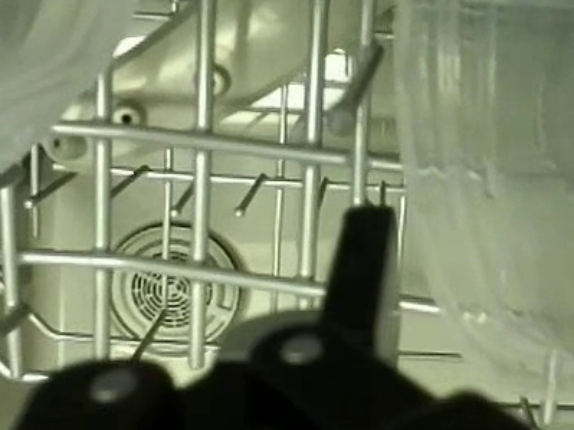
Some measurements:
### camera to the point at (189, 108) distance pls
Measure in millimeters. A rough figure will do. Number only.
283

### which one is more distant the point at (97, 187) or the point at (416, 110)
point at (97, 187)

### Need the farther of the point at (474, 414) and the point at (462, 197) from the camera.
point at (462, 197)

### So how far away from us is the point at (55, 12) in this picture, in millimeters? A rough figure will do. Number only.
160

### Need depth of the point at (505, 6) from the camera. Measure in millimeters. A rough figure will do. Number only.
177

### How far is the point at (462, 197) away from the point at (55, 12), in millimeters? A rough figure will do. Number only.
80

